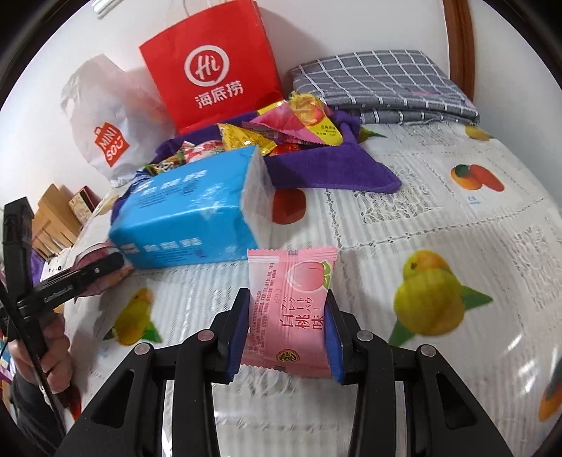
(1) Point <312, 340> from the peach snack at pixel <293, 309>, distance?
Solution: Roughly 1.9cm.
(2) Point <248, 128> from the desk at pixel <439, 225>, distance?
Solution: Roughly 21.0cm.
(3) Point <206, 411> from point <248, 376>, distance?
Solution: Roughly 7.4cm.
(4) Point <380, 353> from point <223, 57>, distance?
Solution: Roughly 42.9cm.
(5) How far into the scene is the peach snack at pixel <293, 309>, counting from the camera?
Solution: Around 10.6cm.
(6) I'm trying to figure out if the desk at pixel <439, 225> or point <248, 128> is closer to the camera. Which?
Solution: That would be the desk at pixel <439, 225>.
(7) What's the camera depth reading for point <248, 376>?
Solution: Estimated at 10.8cm.
(8) Check which of point <223, 57> and point <380, 353> is farther from the camera.
Solution: Point <223, 57> is the more distant one.
